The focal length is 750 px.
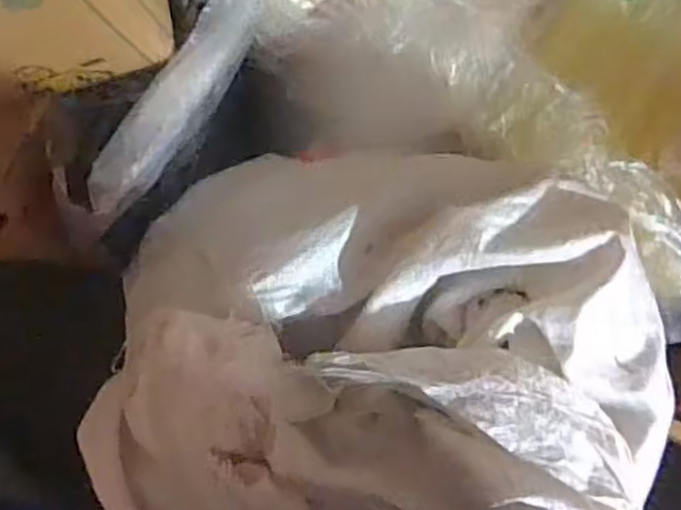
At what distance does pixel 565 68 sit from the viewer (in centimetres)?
70.6

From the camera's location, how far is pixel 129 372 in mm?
587

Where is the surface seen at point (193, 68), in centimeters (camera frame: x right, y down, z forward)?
(-12.3, -15.3, 62.6)

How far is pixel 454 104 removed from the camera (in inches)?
28.41

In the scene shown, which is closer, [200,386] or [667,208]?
[200,386]

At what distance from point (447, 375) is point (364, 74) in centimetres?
32.5

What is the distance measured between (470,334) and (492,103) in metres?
0.223

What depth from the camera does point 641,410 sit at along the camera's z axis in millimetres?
568

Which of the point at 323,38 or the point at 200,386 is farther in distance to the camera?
the point at 323,38

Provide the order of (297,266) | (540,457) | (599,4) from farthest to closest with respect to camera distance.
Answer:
(599,4)
(297,266)
(540,457)

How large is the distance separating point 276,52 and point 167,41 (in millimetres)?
143

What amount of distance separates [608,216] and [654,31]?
207 mm

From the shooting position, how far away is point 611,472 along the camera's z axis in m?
0.543

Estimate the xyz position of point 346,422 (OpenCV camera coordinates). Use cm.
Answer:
(0.5, 14.8, 64.7)

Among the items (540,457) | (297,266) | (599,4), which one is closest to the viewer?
(540,457)

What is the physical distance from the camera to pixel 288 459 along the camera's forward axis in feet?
1.949

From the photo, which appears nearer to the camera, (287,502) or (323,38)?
(287,502)

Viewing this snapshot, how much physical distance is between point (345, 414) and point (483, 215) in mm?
213

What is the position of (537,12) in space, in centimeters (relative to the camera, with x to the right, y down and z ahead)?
(18.0, -22.2, 71.7)

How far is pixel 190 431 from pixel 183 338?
7.1 centimetres

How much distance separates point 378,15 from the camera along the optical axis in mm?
720

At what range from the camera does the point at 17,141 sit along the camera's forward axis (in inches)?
27.03

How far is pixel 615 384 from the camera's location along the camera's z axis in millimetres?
572
